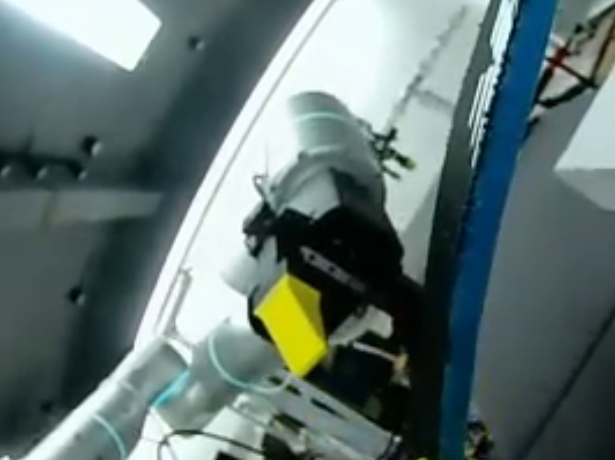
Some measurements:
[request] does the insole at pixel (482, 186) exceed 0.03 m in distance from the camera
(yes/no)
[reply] Yes.
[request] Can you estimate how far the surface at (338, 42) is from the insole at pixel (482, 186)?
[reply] Approx. 5.18 m.
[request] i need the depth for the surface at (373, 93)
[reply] Approx. 4.84 m.
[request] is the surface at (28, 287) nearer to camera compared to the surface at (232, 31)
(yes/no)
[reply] Yes.
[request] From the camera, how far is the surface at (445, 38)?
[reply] Approx. 4.09 m.
